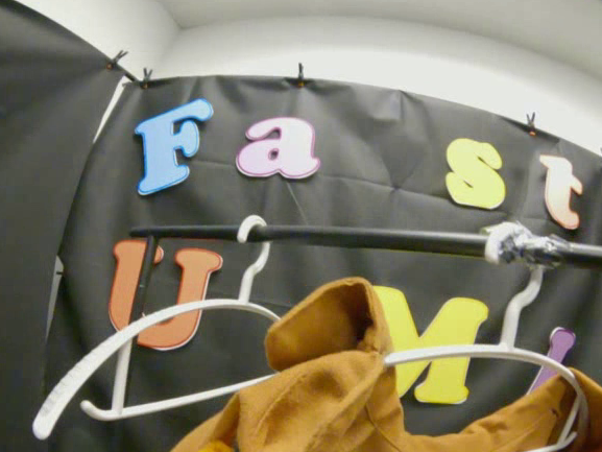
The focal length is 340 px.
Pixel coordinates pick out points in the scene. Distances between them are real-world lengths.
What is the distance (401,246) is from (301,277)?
1.682 ft

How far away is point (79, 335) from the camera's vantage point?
2.216 ft

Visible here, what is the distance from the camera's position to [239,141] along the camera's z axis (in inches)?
34.88

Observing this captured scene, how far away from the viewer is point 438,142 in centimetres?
81.5

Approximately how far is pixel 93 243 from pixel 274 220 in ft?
1.603

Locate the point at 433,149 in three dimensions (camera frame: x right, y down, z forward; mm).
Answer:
(346, -236, 809)

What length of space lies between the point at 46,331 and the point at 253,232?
81.8 cm

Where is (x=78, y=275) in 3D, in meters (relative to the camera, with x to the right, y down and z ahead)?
(-0.581, 0.125, 0.729)

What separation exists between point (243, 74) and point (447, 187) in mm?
778

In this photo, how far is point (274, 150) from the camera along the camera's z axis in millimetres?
859

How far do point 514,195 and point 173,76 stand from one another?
119.0 cm

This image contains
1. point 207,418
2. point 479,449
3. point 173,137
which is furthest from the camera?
point 173,137

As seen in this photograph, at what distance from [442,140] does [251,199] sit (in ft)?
1.759

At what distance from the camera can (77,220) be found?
2.560ft

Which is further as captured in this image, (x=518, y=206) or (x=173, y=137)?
(x=173, y=137)

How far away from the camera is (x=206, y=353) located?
2.112ft

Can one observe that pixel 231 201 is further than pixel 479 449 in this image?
Yes

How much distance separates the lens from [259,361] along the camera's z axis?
24.87 inches

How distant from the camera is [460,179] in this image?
0.761 m

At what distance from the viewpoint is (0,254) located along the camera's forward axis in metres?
0.568

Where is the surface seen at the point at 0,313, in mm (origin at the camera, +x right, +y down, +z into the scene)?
(-718, 201, 533)

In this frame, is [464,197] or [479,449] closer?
[479,449]

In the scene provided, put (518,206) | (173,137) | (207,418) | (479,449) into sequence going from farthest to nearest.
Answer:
(173,137)
(518,206)
(207,418)
(479,449)
